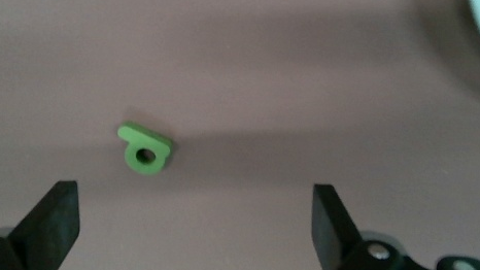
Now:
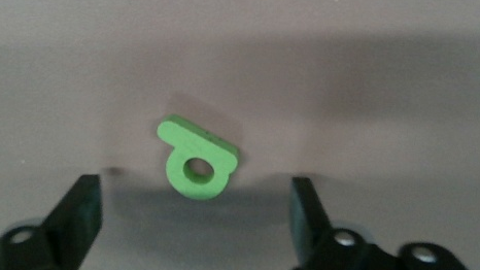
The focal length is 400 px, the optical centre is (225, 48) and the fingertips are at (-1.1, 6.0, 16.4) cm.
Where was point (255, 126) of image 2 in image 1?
[182, 126]
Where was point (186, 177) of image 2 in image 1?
[138, 161]
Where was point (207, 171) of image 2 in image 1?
[151, 156]
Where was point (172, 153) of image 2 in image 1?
[128, 146]
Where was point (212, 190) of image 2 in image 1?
[155, 168]
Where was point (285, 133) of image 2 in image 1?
[202, 125]
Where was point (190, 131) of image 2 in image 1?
[139, 132]
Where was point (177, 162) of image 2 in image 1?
[131, 152]
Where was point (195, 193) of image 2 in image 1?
[144, 171]
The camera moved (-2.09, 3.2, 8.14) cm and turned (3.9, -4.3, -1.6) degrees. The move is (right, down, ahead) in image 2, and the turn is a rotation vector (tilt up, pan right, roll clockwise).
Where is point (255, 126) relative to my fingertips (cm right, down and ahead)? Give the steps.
Match in image 1: (182, 126)
Lens distortion: small
Corrected for the turn = (182, 126) rotated by (-3.9, 4.3, 1.6) degrees = (209, 153)
Parallax in x = 209 - 255 = -46 px
Pixels from centre = 209 - 225 = -16 px
Depth = (focal length * move right - pixels from centre * move ahead) / parallax = (400 * (-2.09) - (-16) * 8.14) / (-46) = (-836 - (-130.24)) / (-46) = -705.76 / (-46) = 15.3 cm
Right of the camera = (x - centre x) * depth / focal length = (255 - 225) * 15.3 / 400 = 1.1 cm
Down from the camera = (y - centre y) * depth / focal length = (126 - 48) * 15.3 / 400 = 3.0 cm
From the fingertips = (right, down, depth) - fingertips = (1.1, 3.0, 15.3) - (-1.1, 6.0, 16.4) = (2.2, -3.0, -1.1) cm
Between the fingers? no
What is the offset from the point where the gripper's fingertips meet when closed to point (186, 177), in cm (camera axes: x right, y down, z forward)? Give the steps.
Match in image 1: (138, 161)
Lens distortion: small
Corrected for the turn = (138, 161) rotated by (-3.9, 4.3, 1.6) degrees = (164, 187)
Parallax in x = 164 - 186 = -22 px
Pixels from centre = 164 - 225 = -61 px
Depth = (focal length * move right - pixels from centre * move ahead) / parallax = (400 * (-2.09) - (-61) * 8.14) / (-22) = (-836 - (-496.54)) / (-22) = -339.46 / (-22) = 15.4 cm
Right of the camera = (x - centre x) * depth / focal length = (186 - 225) * 15.4 / 400 = -1.5 cm
Down from the camera = (y - centre y) * depth / focal length = (177 - 48) * 15.4 / 400 = 5.0 cm
From the fingertips = (right, down, depth) - fingertips = (-1.5, 5.0, 15.4) - (-1.1, 6.0, 16.4) = (-0.4, -1.0, -1.0) cm
Between the fingers? maybe
